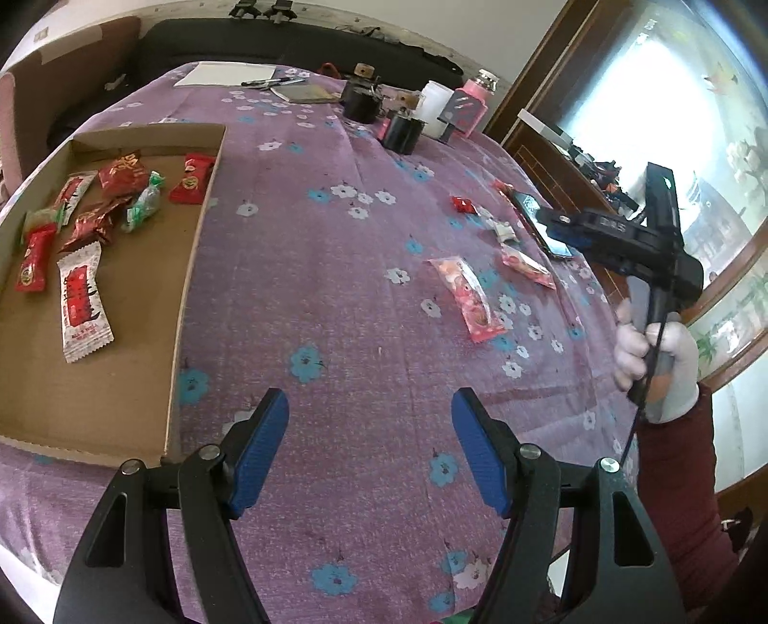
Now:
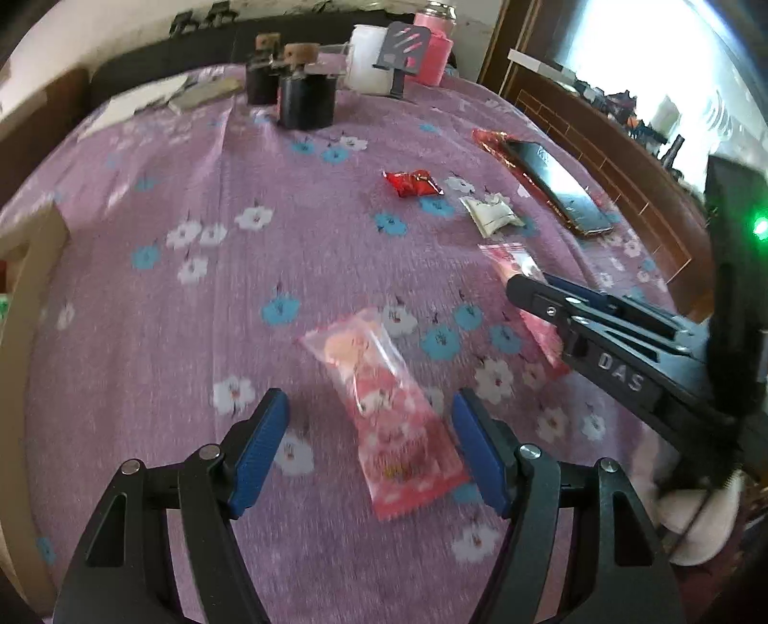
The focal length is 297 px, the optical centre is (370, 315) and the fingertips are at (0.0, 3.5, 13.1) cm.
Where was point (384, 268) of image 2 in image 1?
[455, 243]
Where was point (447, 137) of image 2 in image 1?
[479, 181]
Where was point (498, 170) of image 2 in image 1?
[507, 209]
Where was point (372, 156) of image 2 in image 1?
[439, 183]
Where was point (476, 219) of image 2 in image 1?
[496, 231]
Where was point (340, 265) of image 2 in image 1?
[435, 235]
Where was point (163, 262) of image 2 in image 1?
[335, 202]
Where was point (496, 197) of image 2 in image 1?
[506, 223]
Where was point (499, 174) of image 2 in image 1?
[508, 211]
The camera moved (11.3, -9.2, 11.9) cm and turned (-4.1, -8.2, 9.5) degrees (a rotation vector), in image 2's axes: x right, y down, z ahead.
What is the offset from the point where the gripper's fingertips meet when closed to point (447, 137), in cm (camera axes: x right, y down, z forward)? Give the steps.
Match in image 1: (479, 181)
Lens distortion: too large to triangulate
Depth ≈ 26.1 cm
Right of the camera ≈ 8.1 cm
Down from the camera ≈ -18.6 cm
Offset = (right, down, depth) - fingertips = (8.1, -18.6, 26.1) - (0.0, 3.5, 13.1) = (8.1, -22.1, 13.0) cm
Between the fingers? no
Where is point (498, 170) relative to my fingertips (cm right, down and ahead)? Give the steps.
Match in image 1: (507, 209)
Lens distortion: too large to triangulate
Depth ≈ 24.1 cm
Right of the camera ≈ 12.3 cm
Down from the camera ≈ -13.9 cm
Offset = (right, down, depth) - fingertips = (12.3, -13.9, 24.1) - (0.0, 3.5, 13.1) = (12.3, -17.4, 11.0) cm
Between the fingers? no
